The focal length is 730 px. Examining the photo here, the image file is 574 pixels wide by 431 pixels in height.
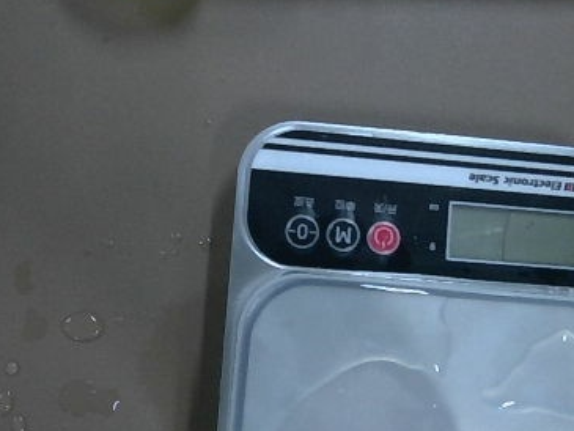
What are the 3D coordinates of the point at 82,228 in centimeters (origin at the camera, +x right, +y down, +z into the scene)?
(-7.4, 0.5, 26.7)

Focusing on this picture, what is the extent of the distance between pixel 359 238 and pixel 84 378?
0.111 m

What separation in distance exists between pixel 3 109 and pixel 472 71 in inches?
6.93

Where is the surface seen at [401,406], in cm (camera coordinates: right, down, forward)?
(3.8, 6.3, 23.8)

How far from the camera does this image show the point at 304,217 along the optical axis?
0.254 meters

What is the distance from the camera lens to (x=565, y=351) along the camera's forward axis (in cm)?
24.6

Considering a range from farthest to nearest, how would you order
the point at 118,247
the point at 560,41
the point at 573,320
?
the point at 560,41, the point at 118,247, the point at 573,320

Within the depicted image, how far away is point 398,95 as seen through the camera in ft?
0.928

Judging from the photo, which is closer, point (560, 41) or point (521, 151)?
point (521, 151)

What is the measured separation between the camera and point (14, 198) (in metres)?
0.265

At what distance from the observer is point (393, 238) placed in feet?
0.844

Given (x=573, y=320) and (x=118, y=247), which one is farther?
(x=118, y=247)

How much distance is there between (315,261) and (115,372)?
0.274 feet

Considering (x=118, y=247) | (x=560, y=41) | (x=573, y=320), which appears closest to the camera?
(x=573, y=320)

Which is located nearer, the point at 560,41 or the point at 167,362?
the point at 167,362

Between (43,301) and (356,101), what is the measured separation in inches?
5.39

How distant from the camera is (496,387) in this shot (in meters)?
0.242

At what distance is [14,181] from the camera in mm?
265

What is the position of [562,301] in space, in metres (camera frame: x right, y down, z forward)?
(0.095, 0.029, 0.248)

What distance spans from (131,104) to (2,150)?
48 mm

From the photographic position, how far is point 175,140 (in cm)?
27.2

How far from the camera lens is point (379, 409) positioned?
237 millimetres

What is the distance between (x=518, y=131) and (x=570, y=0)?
0.058 meters
